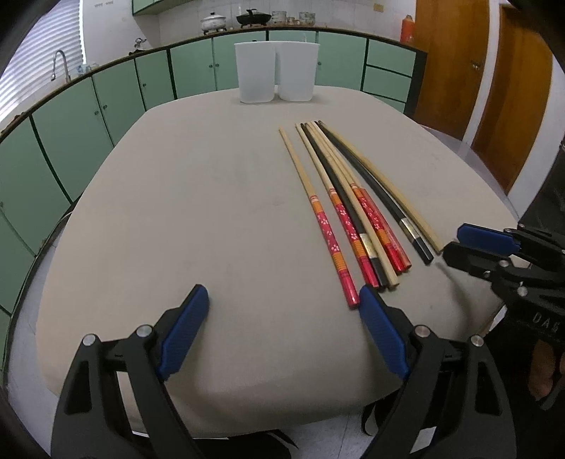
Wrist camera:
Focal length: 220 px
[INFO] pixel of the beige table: (x=211, y=211)
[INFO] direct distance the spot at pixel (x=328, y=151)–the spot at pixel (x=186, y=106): 34.2 cm
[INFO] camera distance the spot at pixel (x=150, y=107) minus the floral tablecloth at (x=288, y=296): floral tablecloth not found
